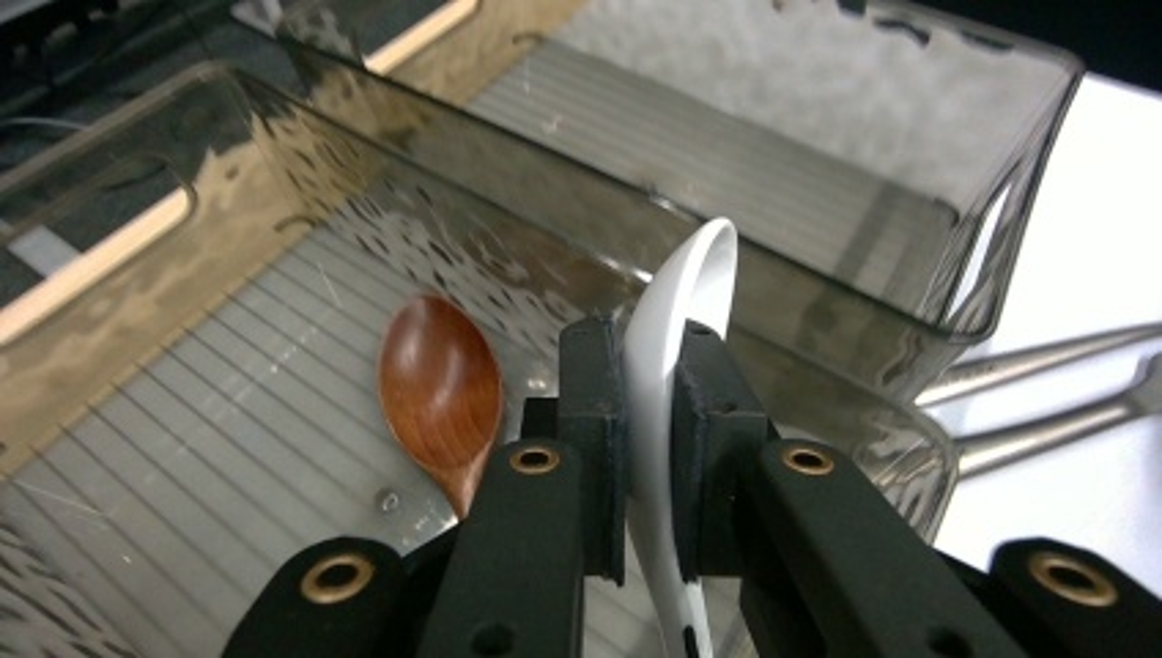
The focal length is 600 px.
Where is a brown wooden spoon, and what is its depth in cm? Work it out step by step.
Location: (442, 393)
Endpoints: (399, 439), (497, 361)
Size in pixels = √((497 - 399)² + (439 - 361)²) = 125 px
True size ≈ 4.2 cm
Depth = focal length × true size / size in pixels = 600 × 4.2 / 125 = 20.2 cm
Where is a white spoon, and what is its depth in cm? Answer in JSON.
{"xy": [672, 330], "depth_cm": 9.3}
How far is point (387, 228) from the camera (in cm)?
23.0
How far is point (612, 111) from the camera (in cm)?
31.3
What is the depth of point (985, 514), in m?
0.200
